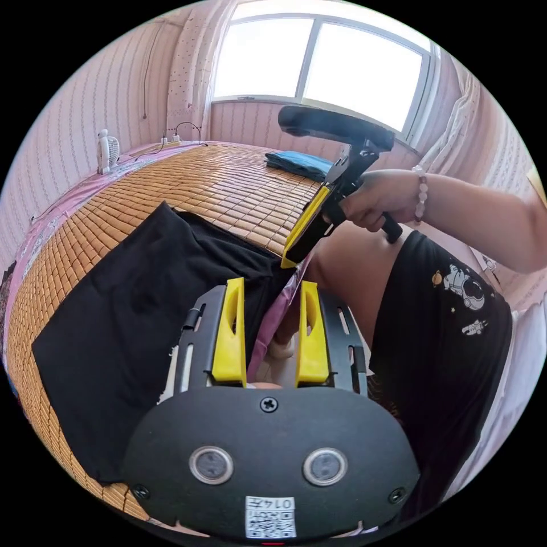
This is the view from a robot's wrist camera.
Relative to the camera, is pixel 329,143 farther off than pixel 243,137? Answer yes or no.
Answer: no
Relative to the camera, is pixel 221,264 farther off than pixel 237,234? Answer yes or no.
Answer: no
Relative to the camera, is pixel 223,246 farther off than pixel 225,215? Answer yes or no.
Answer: no
